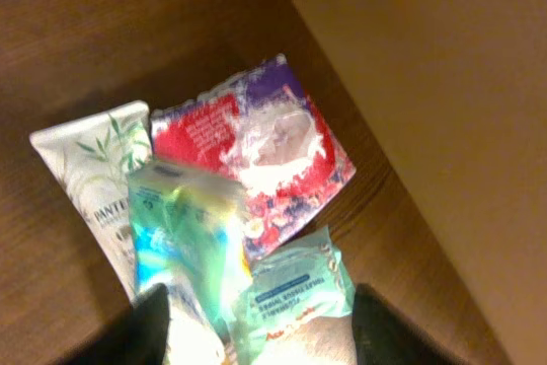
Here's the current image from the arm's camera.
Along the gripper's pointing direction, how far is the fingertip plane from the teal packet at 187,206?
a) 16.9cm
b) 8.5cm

b

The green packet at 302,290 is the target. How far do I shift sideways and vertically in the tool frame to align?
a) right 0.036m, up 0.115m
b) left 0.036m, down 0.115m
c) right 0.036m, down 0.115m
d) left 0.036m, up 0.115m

c

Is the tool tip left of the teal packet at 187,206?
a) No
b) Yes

a

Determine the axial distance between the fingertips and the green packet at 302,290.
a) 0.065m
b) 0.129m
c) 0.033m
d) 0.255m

b

